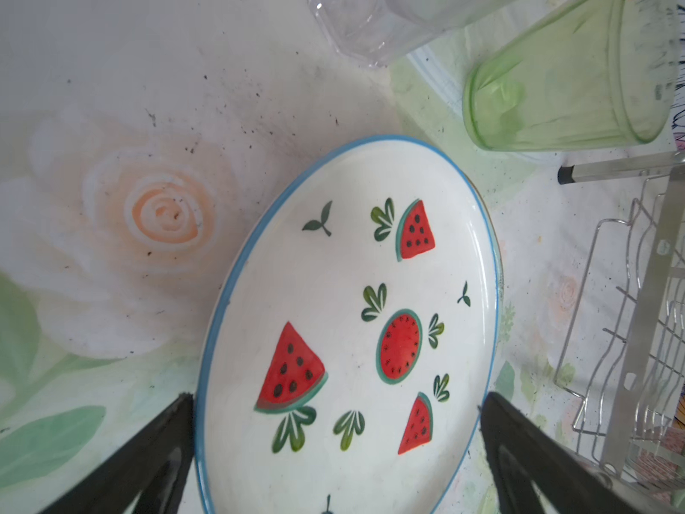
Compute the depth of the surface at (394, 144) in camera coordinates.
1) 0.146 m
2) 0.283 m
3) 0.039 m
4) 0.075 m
1)
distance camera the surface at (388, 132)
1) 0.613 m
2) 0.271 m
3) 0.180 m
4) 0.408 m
3)
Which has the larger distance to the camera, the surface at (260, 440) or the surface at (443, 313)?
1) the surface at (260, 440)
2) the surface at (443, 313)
2)
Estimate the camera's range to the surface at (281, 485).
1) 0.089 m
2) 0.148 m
2)
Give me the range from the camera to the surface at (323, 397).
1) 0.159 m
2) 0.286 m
1)
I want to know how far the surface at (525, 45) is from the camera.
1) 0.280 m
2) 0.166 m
2)
